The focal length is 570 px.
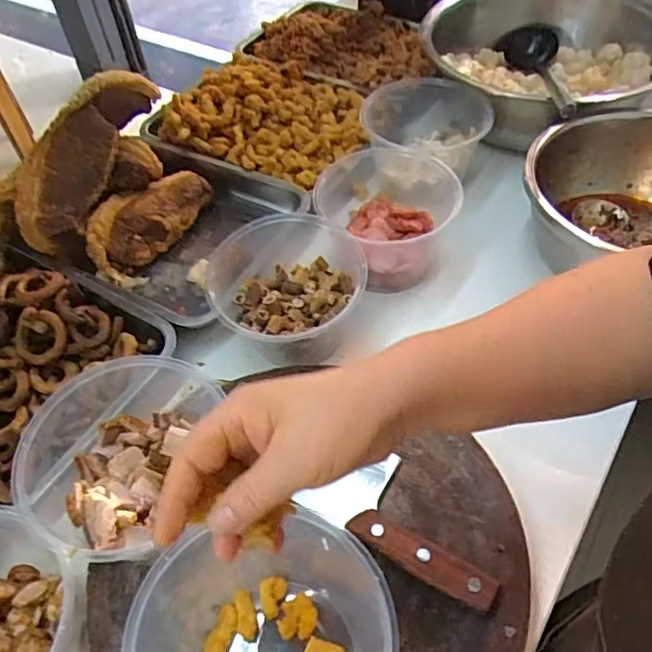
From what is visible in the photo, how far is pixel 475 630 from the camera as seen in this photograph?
0.44 metres

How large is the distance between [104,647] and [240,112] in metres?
0.71

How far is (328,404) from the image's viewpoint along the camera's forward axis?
282mm

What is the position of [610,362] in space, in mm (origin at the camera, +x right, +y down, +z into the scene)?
(169, 22, 343)

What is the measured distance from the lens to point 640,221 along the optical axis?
76.9 centimetres

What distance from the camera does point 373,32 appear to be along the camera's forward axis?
1051 mm

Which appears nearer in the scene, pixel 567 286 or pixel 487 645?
pixel 567 286

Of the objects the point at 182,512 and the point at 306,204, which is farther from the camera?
the point at 306,204

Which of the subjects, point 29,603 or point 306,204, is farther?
point 306,204

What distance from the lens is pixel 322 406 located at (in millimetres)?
282

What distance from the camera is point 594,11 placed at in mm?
939

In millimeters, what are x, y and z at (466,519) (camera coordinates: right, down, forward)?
(122, 168, 494)

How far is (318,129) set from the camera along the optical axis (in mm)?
857

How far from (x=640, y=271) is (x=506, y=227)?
482 millimetres

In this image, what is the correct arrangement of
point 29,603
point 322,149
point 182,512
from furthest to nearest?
point 322,149 → point 29,603 → point 182,512

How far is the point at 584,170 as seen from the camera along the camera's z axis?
826 millimetres

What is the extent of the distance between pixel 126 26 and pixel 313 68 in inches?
77.17

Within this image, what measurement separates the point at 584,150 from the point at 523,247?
0.15m

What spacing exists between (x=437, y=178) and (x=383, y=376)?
0.55 m

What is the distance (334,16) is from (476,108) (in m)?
0.37

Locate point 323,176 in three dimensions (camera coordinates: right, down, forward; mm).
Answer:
(-4, -201, 772)

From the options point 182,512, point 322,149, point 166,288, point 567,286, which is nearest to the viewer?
point 182,512

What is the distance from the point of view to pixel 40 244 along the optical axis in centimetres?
70.9
